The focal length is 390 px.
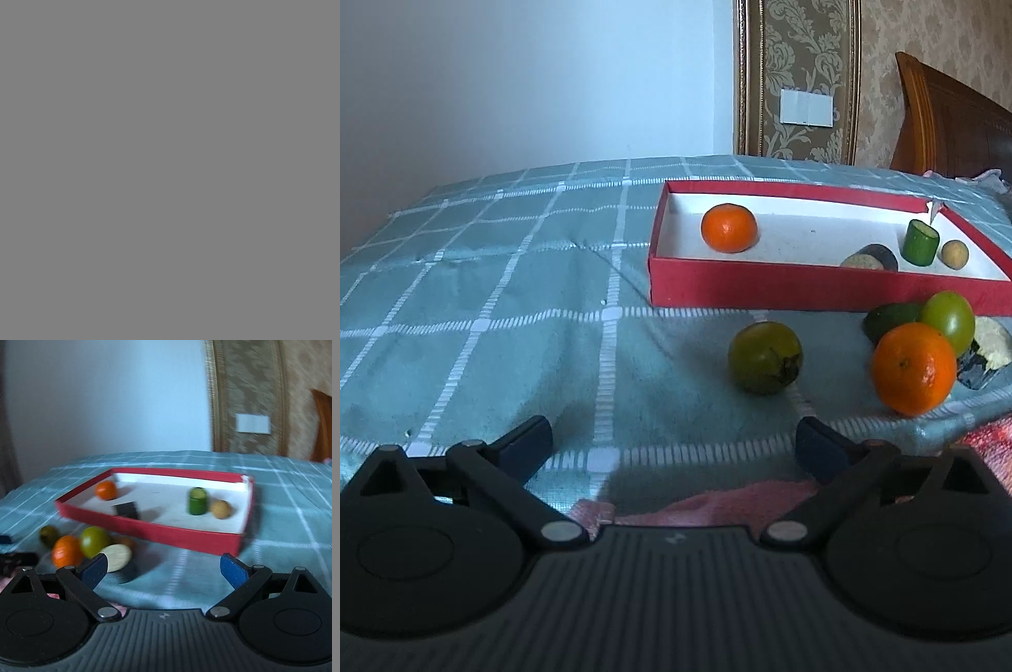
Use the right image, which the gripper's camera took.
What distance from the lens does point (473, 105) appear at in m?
0.66

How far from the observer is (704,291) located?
233 millimetres

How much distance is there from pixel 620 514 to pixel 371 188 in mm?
971

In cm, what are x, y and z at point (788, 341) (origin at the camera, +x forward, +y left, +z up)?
(17.0, -5.1, -0.2)

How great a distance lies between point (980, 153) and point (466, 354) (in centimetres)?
179.0

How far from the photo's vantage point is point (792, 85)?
2.566ft

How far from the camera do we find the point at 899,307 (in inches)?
7.86

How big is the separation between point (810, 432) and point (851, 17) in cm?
116.2

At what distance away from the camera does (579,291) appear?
0.849 ft

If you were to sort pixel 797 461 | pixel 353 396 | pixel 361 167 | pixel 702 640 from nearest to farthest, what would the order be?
pixel 702 640 → pixel 797 461 → pixel 353 396 → pixel 361 167

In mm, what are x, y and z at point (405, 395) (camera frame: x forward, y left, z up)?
(176, 151, -34)

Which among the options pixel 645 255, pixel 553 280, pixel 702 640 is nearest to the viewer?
pixel 702 640

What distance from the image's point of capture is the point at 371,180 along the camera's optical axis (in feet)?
2.12

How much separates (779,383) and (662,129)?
85.5 cm

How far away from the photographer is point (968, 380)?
17.5 cm

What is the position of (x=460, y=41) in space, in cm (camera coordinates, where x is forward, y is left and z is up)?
(55.7, 47.8, 64.6)

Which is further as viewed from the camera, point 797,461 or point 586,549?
point 797,461

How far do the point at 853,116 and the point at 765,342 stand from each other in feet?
3.49

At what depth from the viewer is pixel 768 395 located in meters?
0.18

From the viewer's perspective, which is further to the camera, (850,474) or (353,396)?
(353,396)

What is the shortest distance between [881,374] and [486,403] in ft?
0.63

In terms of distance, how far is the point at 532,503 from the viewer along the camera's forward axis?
70mm

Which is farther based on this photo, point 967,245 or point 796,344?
point 967,245
